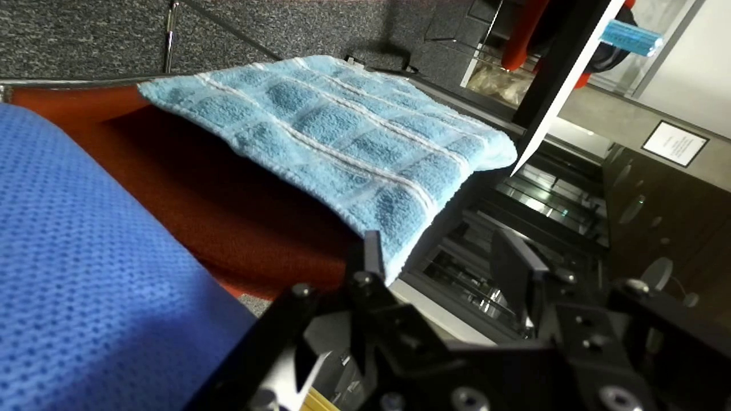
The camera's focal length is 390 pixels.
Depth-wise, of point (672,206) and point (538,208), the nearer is point (672,206).
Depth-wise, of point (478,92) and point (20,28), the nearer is point (20,28).
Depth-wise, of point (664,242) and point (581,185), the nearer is point (664,242).
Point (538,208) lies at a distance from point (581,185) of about 0.80m.
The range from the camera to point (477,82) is 2.80m.
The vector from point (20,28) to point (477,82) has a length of 2.64m.
